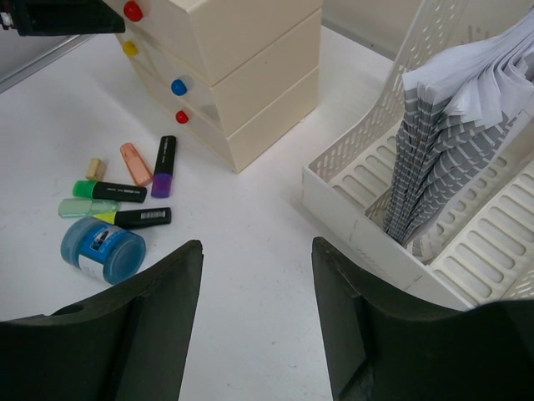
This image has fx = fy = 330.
What left-right shift would put the TCP in line with the drawer box at (215, 35)? Measure in millimetres. Reply in plain English. Approximately 41 millimeters to the left.
distance camera the drawer box at (215, 35)
Measure in millimetres. Reply in plain English. Estimated at 291 millimeters.
How far does the TCP still need to travel forward to reach the level of the red knob at (136, 12)? Measure in millimetres. Reply in plain English. 280 millimeters forward.
Is the red knob at (136, 12) leftwards compared to the claw? Write 1 for yes and 0 for no. 1
